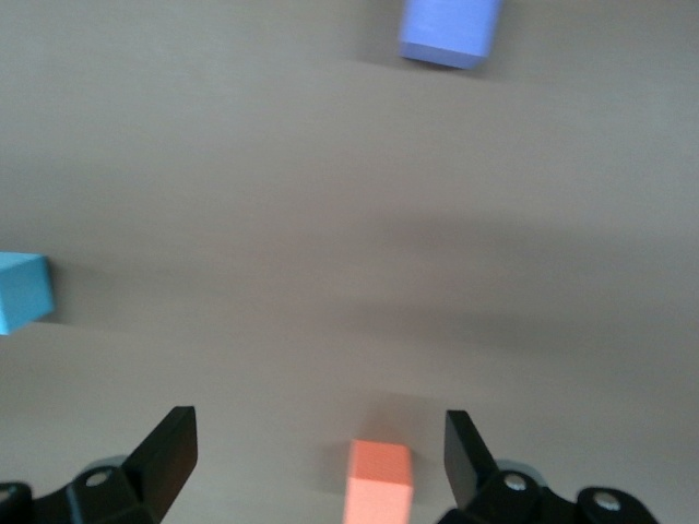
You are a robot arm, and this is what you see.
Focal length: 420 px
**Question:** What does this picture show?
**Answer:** Looking past two black gripper jaws, it shows a plain grey surface with three coloured blocks near the edges of the view.

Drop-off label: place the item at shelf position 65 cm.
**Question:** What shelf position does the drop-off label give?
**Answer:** 65 cm

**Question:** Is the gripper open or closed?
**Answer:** The gripper is open, with its two jaws spread wide apart.

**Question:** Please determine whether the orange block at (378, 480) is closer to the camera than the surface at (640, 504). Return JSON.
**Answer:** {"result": false}

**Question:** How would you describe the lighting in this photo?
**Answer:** Soft, with blurry shadows

